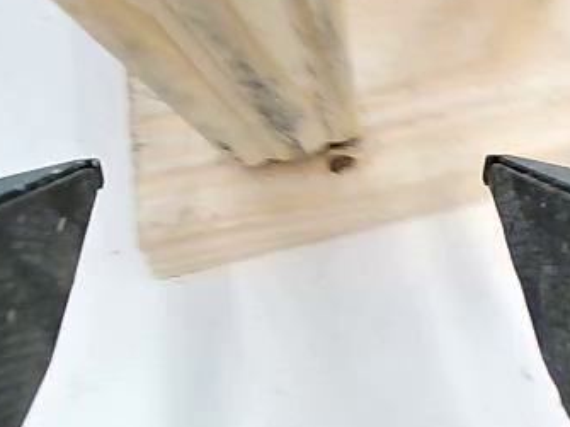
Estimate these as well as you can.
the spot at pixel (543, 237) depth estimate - 8 cm
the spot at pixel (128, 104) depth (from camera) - 18 cm
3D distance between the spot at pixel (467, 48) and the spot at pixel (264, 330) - 12 cm
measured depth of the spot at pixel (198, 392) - 15 cm
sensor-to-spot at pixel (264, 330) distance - 15 cm
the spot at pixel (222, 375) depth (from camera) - 15 cm
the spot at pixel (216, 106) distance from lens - 12 cm
